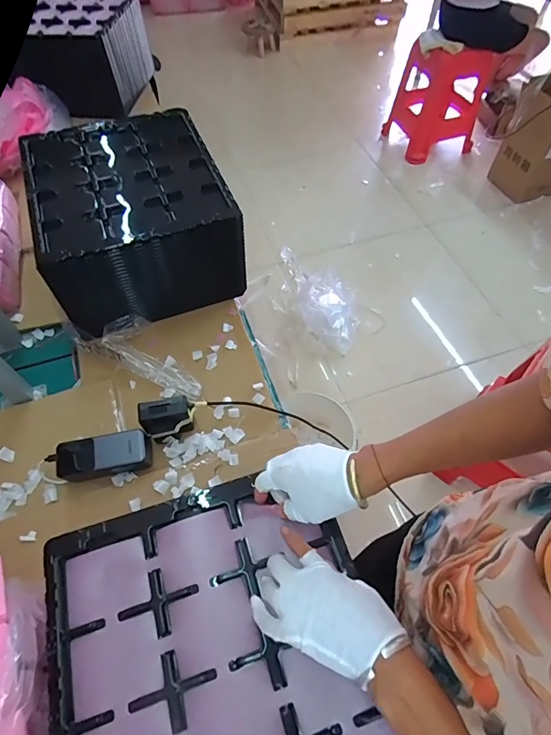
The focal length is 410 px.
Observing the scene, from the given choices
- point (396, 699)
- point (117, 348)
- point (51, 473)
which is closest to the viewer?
point (396, 699)

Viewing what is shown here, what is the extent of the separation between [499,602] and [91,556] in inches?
16.98

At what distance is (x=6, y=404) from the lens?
2.454 feet

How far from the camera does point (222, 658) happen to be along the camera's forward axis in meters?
0.437

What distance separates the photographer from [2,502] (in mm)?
649

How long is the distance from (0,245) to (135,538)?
0.725 meters

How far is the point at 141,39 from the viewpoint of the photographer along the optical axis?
1361 millimetres

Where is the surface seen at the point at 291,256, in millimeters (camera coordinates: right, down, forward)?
(82, -555, 2072)

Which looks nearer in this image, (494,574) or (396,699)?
(494,574)

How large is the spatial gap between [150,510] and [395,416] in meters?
1.271

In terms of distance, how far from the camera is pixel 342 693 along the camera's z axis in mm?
418

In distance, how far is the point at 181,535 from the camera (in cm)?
50.3

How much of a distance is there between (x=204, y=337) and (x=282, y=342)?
0.968 metres

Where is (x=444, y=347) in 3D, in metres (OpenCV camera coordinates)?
(0.812, -0.098, 1.985)

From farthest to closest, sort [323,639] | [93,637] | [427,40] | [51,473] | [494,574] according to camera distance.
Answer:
[427,40] > [51,473] > [93,637] > [323,639] > [494,574]

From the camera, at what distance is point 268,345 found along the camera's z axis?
1748 mm

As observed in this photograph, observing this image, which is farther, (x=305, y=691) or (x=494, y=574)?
(x=305, y=691)

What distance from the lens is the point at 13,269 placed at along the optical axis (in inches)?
34.53

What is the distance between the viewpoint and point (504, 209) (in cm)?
229.2

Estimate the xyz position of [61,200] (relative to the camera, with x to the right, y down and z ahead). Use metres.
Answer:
(-0.386, -0.302, 0.744)

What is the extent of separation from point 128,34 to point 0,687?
1.597 meters

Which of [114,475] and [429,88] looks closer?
[114,475]

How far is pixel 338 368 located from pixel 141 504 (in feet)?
3.919
